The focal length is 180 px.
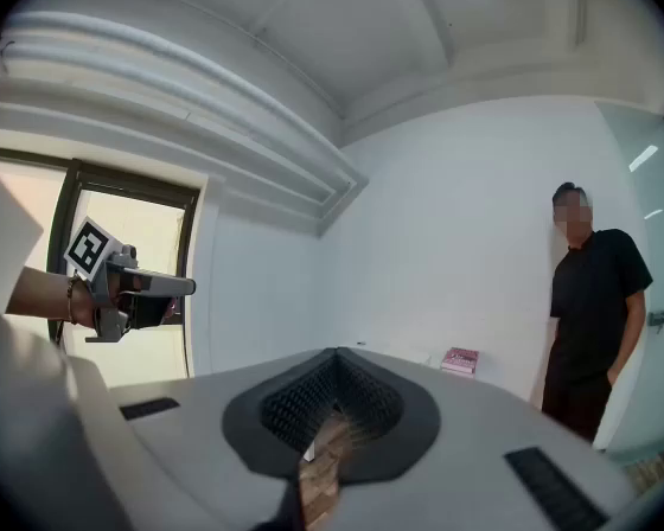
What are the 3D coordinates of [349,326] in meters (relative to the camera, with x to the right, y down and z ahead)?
(0.137, 0.493, 1.404)

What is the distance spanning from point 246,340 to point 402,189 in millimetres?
1548

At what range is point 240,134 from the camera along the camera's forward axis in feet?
2.936

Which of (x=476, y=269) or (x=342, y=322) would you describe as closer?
(x=476, y=269)

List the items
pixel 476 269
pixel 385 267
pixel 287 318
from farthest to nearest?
pixel 287 318
pixel 385 267
pixel 476 269

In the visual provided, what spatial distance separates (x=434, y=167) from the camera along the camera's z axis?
3.416 feet

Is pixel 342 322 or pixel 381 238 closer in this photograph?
pixel 381 238

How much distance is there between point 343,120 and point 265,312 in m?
2.236

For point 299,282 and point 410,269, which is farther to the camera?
point 299,282

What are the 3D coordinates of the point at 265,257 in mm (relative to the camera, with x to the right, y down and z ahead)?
(-486, -53, 1254)

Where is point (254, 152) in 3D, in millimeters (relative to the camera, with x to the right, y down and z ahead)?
(-538, -771, 1042)

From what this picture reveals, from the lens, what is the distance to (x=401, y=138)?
1.202m

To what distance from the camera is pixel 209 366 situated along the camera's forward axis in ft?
2.985

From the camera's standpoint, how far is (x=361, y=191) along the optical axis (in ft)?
4.656

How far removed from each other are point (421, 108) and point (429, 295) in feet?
5.394

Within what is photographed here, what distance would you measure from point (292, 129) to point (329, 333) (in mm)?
1538

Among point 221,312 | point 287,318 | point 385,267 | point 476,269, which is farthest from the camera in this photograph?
point 287,318

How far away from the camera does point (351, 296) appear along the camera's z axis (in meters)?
1.412

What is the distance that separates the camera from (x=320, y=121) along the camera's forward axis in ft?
5.057

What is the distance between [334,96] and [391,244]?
6.441ft

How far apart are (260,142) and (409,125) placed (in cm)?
117.8

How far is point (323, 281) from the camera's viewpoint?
161.6cm

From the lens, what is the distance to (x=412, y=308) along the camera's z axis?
110.3cm
